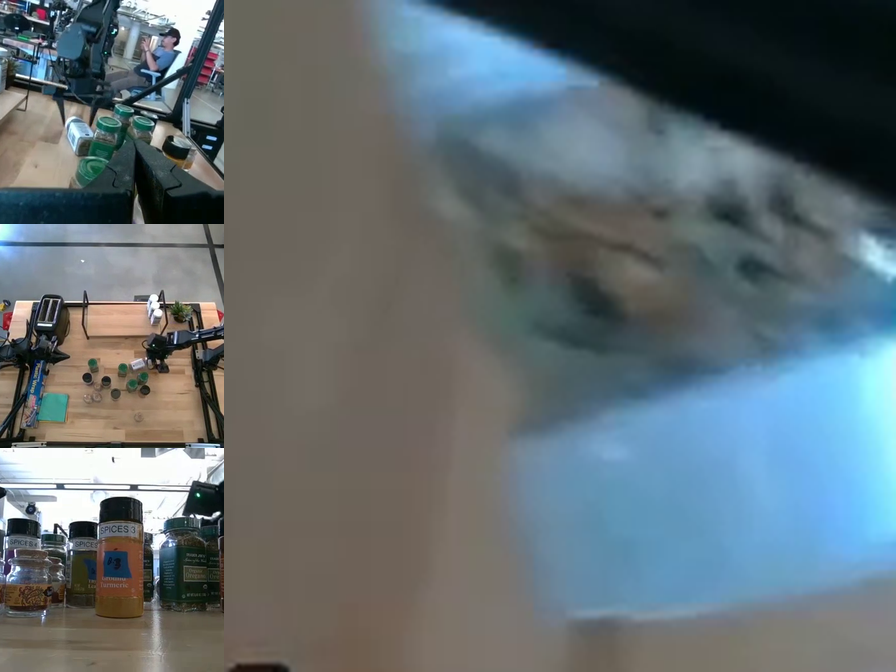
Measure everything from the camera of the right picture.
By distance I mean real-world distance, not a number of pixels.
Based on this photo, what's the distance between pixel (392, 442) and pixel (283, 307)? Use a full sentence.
The direct distance between pixel (392, 442) and pixel (283, 307) works out to 17 millimetres.
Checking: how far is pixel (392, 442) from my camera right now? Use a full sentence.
The image puts pixel (392, 442) at a depth of 129 millimetres.
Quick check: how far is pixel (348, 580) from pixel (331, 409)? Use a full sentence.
As the crow flies, pixel (348, 580) to pixel (331, 409) is 17 millimetres.
